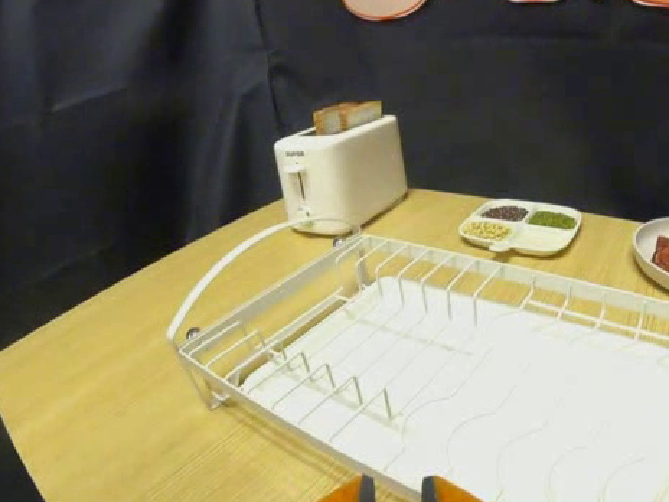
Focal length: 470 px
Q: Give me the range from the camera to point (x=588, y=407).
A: It's about 0.278 meters away.
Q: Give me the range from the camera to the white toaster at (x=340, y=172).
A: It's about 0.620 meters away.
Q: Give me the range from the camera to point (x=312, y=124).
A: It's about 1.073 meters away.
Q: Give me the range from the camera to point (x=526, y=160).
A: It's about 0.744 meters away.
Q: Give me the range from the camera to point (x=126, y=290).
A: It's about 0.658 meters away.
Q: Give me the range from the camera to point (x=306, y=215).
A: It's about 0.666 meters away.
